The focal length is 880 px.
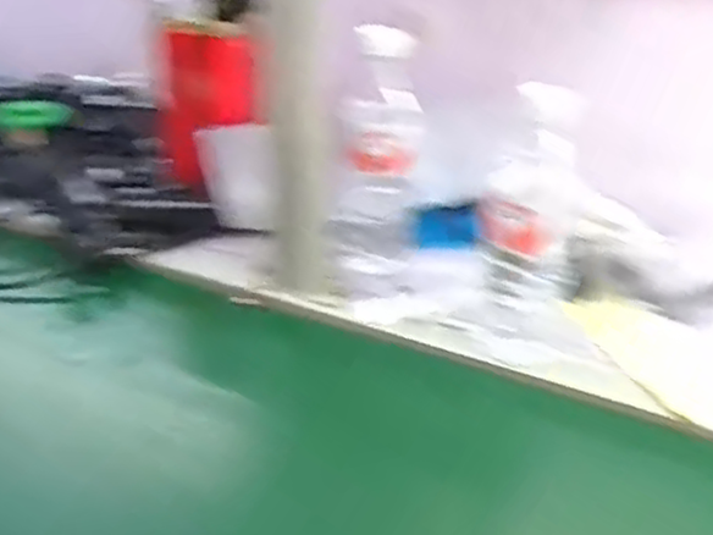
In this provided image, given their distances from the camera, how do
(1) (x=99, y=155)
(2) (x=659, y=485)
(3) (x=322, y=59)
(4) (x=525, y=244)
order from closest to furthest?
1. (4) (x=525, y=244)
2. (3) (x=322, y=59)
3. (2) (x=659, y=485)
4. (1) (x=99, y=155)

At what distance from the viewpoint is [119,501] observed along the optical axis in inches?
27.84

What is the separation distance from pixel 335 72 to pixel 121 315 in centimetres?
28.8

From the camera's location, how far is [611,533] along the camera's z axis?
858 millimetres

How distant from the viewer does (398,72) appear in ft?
2.596

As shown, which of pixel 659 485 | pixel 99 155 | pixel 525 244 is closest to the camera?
pixel 525 244

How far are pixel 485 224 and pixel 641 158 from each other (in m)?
0.315

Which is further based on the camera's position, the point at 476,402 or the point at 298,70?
the point at 476,402

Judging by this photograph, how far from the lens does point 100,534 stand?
27.48 inches

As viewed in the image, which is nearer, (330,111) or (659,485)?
(330,111)

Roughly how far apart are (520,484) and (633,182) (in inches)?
13.51

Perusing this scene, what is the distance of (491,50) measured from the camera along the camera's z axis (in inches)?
32.73

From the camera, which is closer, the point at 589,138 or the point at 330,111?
the point at 330,111

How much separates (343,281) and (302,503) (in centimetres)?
21.2

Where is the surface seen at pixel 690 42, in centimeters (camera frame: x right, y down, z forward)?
(33.7, -22.7, 86.2)

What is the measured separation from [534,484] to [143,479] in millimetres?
385

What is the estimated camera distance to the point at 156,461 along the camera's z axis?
2.392 feet

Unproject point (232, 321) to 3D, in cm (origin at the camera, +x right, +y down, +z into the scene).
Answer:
(-11.3, 5.1, 83.9)

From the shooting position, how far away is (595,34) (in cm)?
85.1

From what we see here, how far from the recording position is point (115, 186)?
94.5 centimetres

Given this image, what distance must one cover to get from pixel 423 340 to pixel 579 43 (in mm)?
346

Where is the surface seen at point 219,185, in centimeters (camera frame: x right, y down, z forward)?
(-13.0, -7.9, 87.5)

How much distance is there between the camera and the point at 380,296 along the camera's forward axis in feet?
2.779
